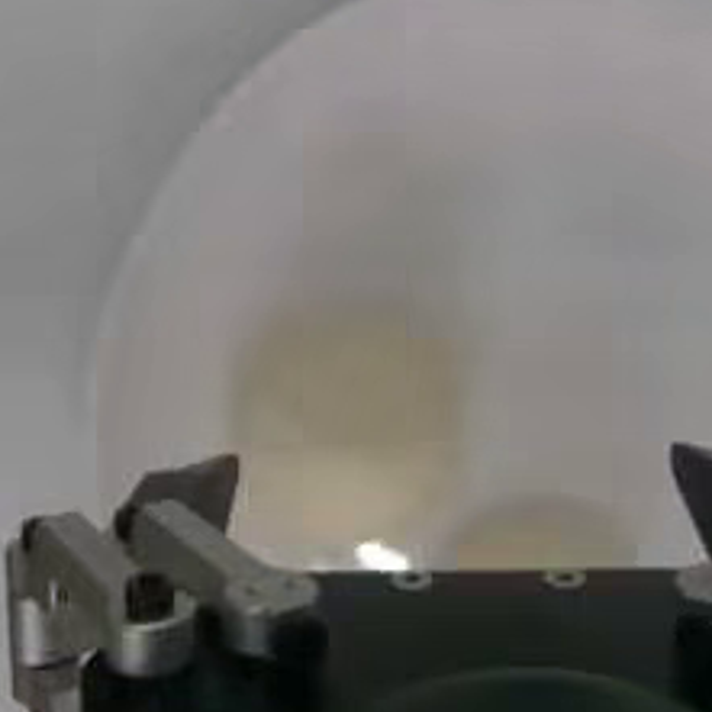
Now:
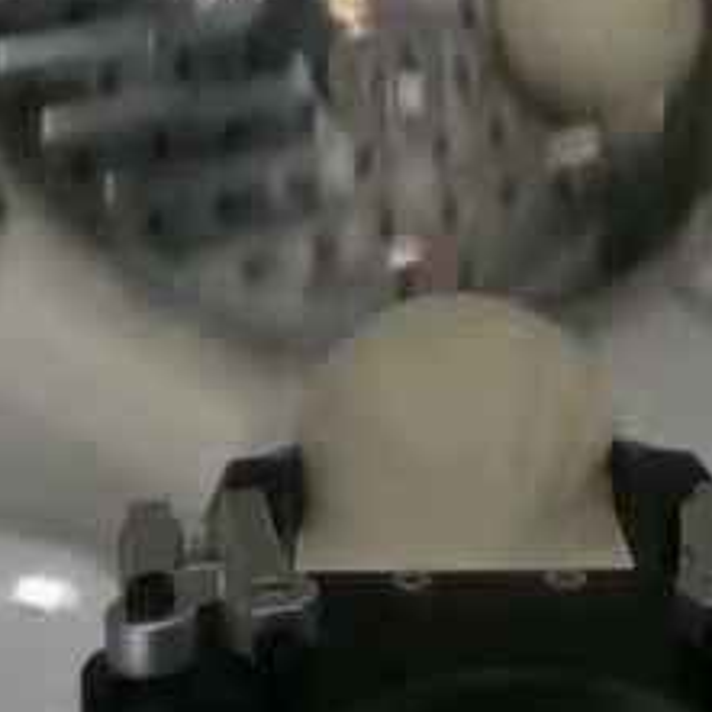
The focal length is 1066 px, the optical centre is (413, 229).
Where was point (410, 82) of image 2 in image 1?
out of view
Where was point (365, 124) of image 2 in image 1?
out of view
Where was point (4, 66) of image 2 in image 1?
out of view
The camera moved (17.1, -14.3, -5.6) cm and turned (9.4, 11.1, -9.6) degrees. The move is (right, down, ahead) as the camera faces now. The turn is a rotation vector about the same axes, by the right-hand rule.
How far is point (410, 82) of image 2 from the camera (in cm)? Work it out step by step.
Match in image 1: out of view, so can't triangulate
Depth ≈ 37.0 cm
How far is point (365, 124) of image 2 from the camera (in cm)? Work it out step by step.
Match in image 1: out of view, so can't triangulate
Depth ≈ 36.3 cm
